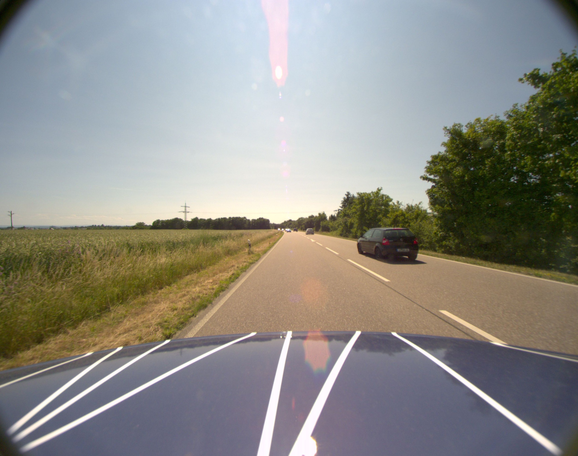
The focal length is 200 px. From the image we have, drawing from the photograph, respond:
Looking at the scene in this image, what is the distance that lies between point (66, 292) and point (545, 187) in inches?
548

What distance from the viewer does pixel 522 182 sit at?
24.9 ft

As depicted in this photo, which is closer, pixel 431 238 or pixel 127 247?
pixel 431 238

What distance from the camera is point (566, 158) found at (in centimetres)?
639

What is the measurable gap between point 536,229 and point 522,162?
249 cm

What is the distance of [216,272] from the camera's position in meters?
8.38

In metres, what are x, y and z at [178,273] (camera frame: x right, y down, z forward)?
(-3.98, 1.53, 7.21)

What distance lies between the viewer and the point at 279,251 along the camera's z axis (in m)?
14.9

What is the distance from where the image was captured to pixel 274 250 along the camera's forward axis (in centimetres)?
1582

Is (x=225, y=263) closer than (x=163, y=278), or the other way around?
(x=163, y=278)

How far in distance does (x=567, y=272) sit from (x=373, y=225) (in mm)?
16378

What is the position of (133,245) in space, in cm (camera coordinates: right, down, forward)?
(-658, 62, 853)

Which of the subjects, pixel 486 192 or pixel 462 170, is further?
pixel 462 170

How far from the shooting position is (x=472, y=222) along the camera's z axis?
9670 mm

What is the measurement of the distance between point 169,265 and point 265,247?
1084 cm

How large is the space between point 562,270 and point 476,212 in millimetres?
3740

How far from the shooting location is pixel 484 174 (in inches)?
342

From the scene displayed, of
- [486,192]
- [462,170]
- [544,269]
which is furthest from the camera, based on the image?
[462,170]

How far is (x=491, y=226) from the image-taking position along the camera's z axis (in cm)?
873

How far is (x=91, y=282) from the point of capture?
16.1ft

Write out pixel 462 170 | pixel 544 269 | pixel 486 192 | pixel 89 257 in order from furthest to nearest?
pixel 462 170
pixel 486 192
pixel 544 269
pixel 89 257

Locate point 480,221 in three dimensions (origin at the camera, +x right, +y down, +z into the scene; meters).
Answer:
(8.80, -0.41, 9.37)

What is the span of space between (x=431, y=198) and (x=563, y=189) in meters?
6.04
